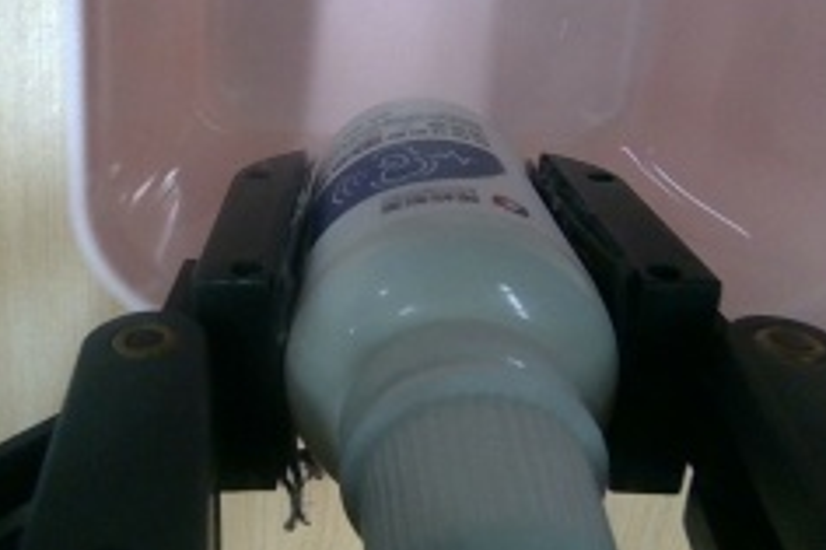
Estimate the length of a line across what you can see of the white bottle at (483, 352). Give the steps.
Actual size ≈ 3.1 cm
Opposite edges: (287, 361), (612, 347)
Size in the image = √((612 − 287)² + (361 − 347)²) = 325 px
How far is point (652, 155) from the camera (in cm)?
25.0
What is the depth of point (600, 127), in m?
0.261
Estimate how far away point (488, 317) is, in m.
0.068
